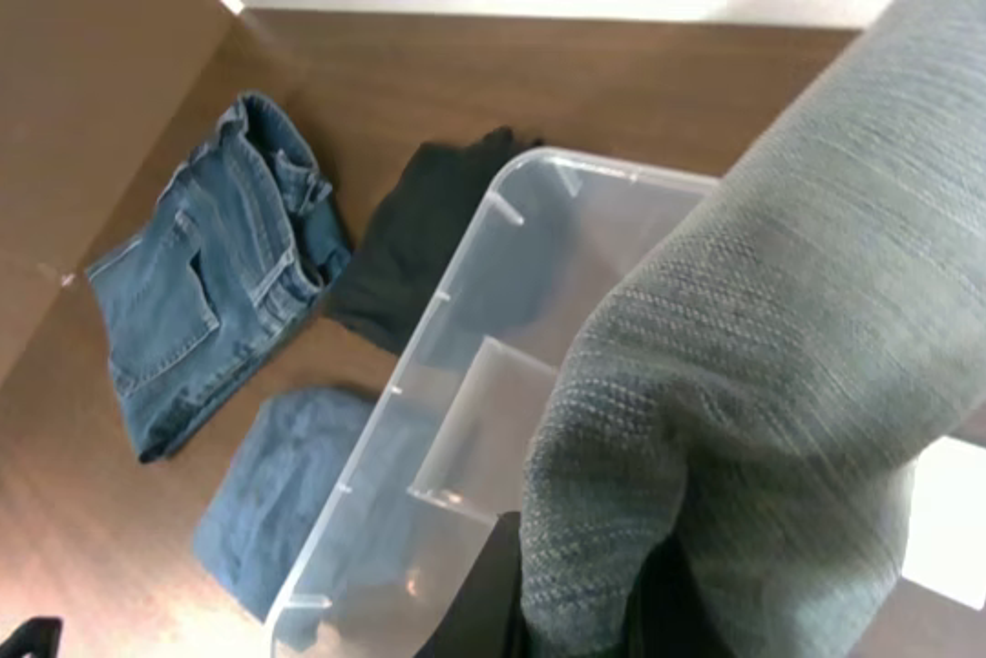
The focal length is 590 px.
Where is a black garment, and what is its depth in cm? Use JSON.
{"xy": [382, 289], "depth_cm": 48.3}
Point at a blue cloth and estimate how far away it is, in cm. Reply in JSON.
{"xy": [252, 530], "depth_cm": 40.4}
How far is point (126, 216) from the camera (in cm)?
73.8
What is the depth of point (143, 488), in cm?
53.8
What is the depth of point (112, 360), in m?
0.579
